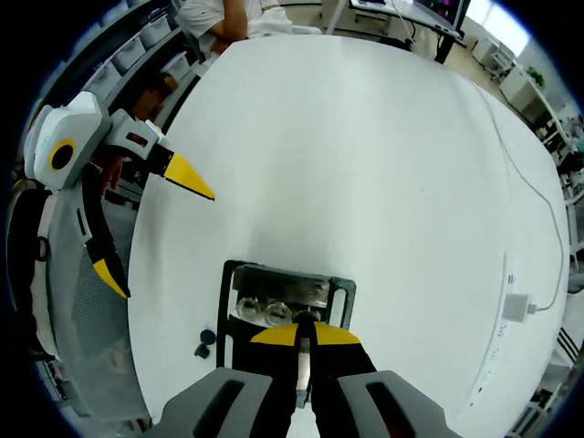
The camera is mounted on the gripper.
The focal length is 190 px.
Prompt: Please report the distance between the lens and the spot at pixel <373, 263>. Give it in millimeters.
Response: 187 millimeters.

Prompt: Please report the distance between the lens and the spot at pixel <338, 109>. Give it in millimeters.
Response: 221 millimeters.

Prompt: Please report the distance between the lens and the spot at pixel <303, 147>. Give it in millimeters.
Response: 214 millimeters.

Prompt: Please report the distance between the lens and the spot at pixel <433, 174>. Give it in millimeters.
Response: 198 millimeters.

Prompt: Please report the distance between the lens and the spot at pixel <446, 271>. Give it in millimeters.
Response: 178 millimeters.

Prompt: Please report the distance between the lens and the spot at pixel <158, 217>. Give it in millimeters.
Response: 214 millimeters.

